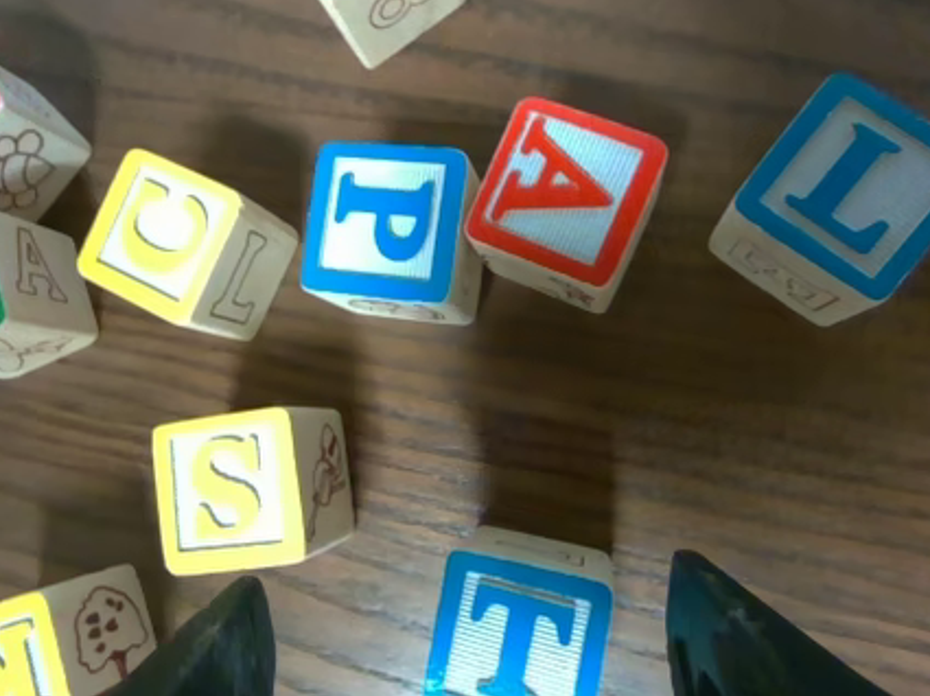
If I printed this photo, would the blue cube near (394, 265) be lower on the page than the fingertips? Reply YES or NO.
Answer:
NO
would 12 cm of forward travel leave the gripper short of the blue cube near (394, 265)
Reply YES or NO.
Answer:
NO
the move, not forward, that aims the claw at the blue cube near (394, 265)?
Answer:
1.0 cm left; 3.3 cm up
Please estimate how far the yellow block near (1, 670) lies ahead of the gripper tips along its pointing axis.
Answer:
3.4 cm
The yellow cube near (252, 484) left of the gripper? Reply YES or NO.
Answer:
YES
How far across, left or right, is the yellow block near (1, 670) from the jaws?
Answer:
9.2 cm left
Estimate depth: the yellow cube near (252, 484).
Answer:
13.7 cm
